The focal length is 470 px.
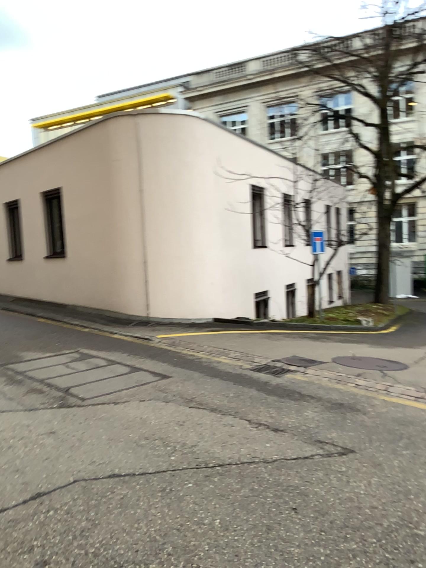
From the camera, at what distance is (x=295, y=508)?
2.80 metres

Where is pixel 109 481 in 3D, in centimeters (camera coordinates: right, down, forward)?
(-69, 136, 313)

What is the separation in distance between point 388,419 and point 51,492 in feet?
9.54

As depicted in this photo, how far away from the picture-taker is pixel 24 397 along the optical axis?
499 cm

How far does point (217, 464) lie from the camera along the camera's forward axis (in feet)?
11.2

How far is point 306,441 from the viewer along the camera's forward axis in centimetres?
378

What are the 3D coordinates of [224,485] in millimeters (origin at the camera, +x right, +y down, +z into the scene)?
(79, 1361, 3072)

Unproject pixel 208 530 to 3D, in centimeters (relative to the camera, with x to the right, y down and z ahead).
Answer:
(-2, 140, 260)

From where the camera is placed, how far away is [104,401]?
4.86 meters

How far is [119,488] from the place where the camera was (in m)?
3.04

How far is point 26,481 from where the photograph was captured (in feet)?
10.3

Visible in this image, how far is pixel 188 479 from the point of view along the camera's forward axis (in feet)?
10.4

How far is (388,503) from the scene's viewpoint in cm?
283

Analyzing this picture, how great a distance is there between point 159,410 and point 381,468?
83.4 inches
